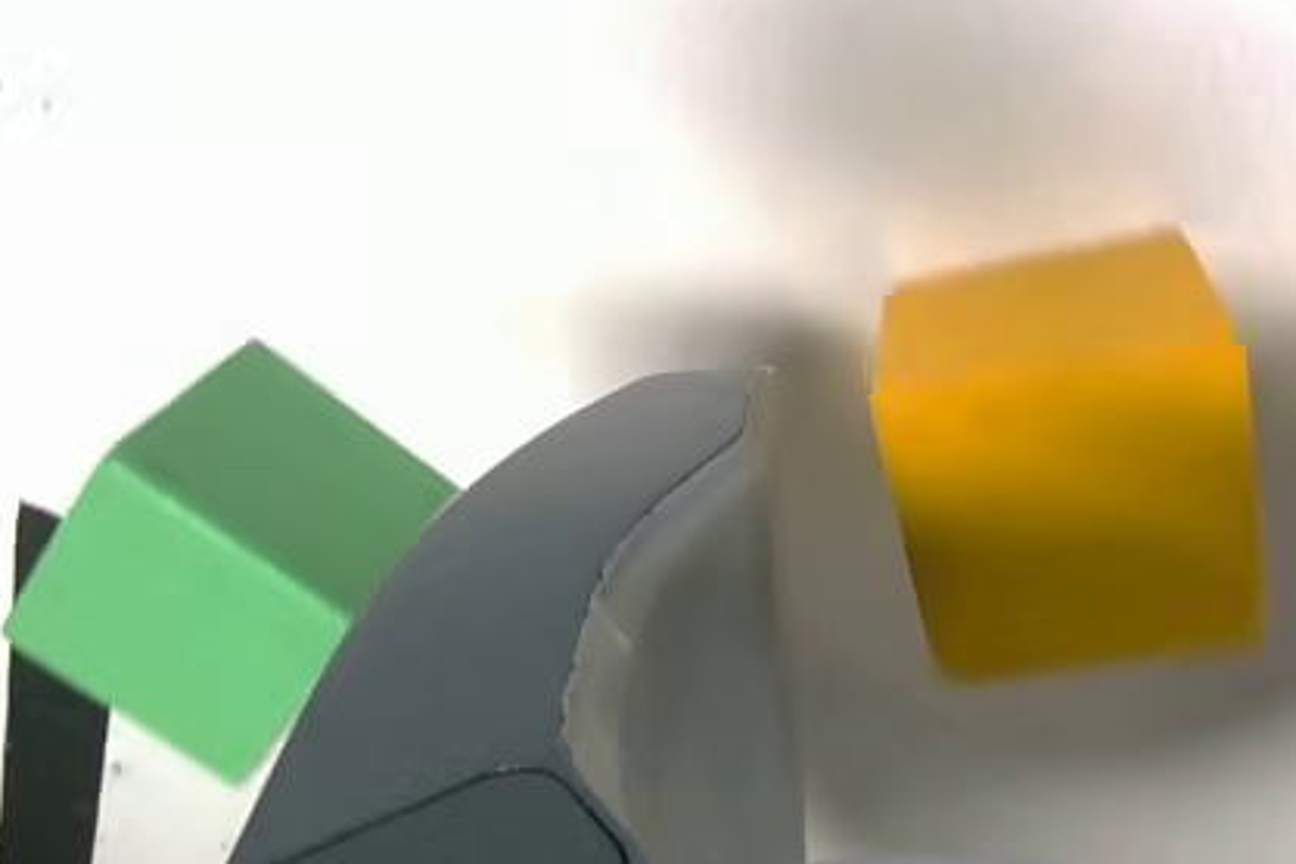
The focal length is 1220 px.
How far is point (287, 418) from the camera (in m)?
0.178
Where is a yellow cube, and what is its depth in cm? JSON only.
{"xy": [1061, 399], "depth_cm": 13.2}
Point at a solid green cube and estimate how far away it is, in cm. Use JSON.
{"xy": [219, 554], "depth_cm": 15.7}
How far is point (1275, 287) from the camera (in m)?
0.162
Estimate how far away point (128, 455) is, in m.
0.154
